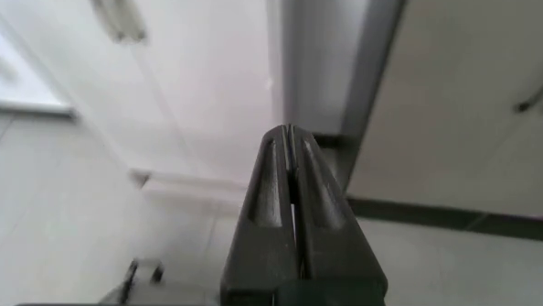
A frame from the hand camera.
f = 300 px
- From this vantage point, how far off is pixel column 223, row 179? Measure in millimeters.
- 1158 mm
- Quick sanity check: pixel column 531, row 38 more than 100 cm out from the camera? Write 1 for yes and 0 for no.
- 0
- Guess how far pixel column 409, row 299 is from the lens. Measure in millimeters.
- 966 mm
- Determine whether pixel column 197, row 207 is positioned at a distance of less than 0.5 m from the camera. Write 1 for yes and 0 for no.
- 0
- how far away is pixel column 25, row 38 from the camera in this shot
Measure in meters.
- 0.658 m
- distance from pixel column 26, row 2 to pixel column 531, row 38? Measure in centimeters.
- 93.3 cm
